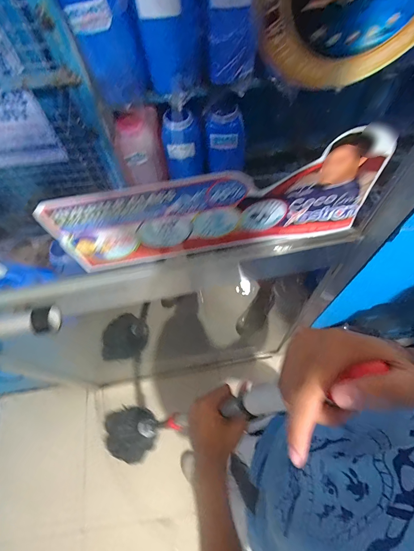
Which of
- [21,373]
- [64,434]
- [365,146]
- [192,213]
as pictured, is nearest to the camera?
[365,146]

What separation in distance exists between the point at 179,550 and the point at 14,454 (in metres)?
0.805

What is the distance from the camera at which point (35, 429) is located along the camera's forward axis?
140.0 centimetres

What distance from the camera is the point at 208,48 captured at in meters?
1.135

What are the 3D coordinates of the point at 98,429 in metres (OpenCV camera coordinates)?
(-0.481, 0.684, 1.372)

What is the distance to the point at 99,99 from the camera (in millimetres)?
1229

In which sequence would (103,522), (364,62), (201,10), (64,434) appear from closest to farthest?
(364,62)
(201,10)
(103,522)
(64,434)

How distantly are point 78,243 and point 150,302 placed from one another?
1.100 m

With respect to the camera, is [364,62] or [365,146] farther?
[365,146]

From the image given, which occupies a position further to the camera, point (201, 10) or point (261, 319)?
point (261, 319)

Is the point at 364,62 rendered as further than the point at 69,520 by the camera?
No

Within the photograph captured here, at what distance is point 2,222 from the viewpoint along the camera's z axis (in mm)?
1757

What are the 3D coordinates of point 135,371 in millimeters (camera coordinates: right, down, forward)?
(-342, 462, 1482)

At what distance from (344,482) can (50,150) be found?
1.584 m

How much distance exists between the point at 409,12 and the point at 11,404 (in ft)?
5.833

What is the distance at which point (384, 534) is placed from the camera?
8.59 inches

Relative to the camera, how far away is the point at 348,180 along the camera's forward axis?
0.370m

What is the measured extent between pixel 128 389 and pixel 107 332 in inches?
11.09

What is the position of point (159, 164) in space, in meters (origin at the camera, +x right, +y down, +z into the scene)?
(-0.241, -0.565, 1.567)

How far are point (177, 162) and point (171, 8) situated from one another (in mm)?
644

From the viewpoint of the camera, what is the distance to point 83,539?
46.87 inches

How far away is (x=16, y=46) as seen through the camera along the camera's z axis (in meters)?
1.009

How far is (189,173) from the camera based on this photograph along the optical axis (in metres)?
1.656
